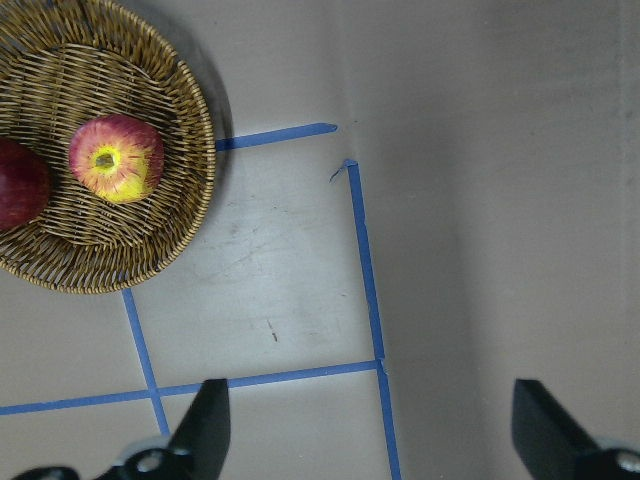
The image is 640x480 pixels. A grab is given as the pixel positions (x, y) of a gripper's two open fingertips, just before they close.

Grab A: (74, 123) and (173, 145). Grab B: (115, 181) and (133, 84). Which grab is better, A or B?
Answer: A

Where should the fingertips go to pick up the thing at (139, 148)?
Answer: [[103, 103], [140, 210]]

